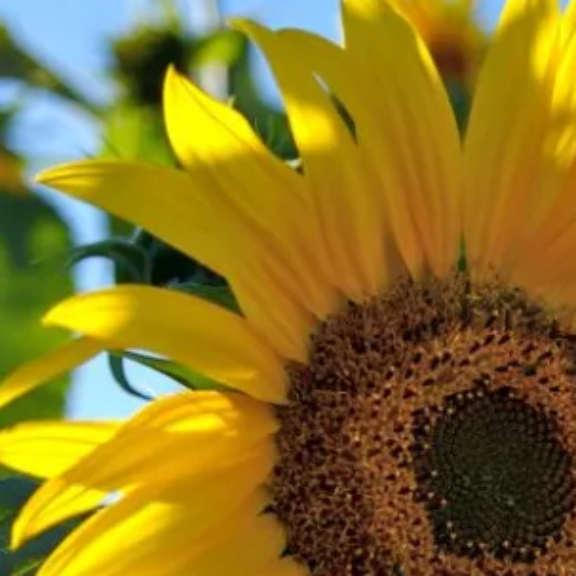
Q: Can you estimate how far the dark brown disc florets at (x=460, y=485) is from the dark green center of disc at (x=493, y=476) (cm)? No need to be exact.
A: approx. 1 centimetre
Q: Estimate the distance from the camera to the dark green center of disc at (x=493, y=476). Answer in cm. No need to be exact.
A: approx. 55 centimetres
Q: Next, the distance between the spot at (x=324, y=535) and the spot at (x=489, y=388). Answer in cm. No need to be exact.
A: approx. 6 centimetres
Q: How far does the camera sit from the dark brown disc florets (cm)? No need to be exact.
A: approx. 55 centimetres
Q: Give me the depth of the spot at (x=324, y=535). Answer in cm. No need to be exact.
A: approx. 51 centimetres
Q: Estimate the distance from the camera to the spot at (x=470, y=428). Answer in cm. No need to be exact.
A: approx. 55 centimetres
